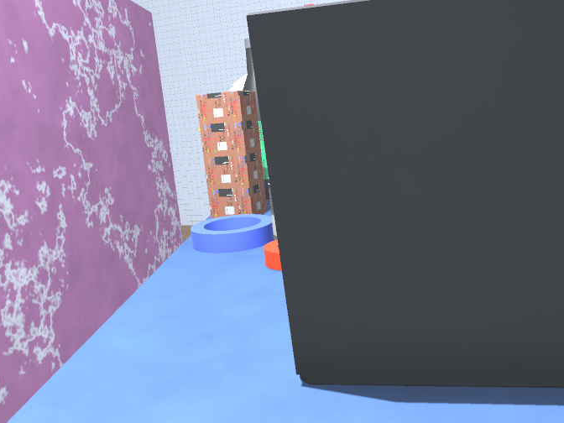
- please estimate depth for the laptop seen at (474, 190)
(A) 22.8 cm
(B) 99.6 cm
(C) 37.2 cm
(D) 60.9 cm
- (A)
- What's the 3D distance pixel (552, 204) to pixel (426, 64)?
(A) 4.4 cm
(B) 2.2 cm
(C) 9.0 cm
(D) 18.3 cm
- (C)
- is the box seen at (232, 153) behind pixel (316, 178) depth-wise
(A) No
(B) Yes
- (B)
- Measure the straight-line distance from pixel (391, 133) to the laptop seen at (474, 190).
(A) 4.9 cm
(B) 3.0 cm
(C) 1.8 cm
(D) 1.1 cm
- (A)
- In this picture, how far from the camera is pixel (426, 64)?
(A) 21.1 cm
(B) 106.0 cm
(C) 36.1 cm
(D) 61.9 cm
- (A)
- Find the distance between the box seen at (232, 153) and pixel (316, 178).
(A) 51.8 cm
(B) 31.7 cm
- (A)
